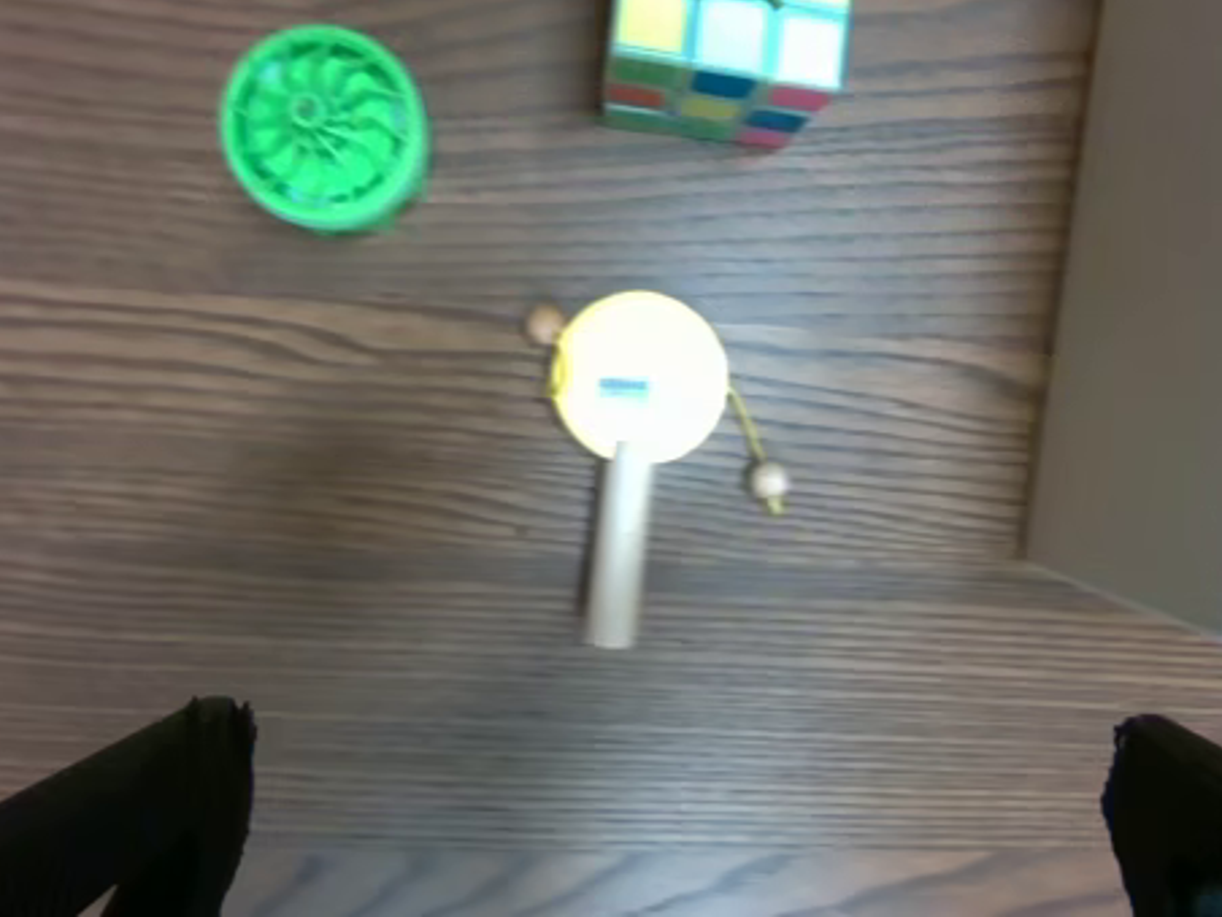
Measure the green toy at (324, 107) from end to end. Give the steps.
Real size ≈ 5.2 cm
Edges: (324, 25), (324, 231)
Size in pixels = 231 - 25 = 206 px
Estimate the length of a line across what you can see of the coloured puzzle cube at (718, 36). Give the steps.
Real size ≈ 5.5 cm
Edges: (612, 26), (843, 49)
Size in pixels = sqrt((843 - 612)^2 + (49 - 26)^2) = 232 px
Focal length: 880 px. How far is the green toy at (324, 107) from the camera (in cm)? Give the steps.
Depth = focal length * real size / size in pixels = 880 * 5.2 / 206 = 22.2 cm
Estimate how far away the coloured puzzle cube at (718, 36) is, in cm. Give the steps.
Depth = focal length * real size / size in pixels = 880 * 5.5 / 232 = 20.9 cm
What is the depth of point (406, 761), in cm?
26.0
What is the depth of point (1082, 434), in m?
0.256
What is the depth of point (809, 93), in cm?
21.3
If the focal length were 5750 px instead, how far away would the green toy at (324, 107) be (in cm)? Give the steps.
Depth = focal length * real size / size in pixels = 5750 * 5.2 / 206 = 145.1 cm
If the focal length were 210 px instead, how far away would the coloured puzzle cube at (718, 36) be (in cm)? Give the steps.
Depth = focal length * real size / size in pixels = 210 * 5.5 / 232 = 5.0 cm
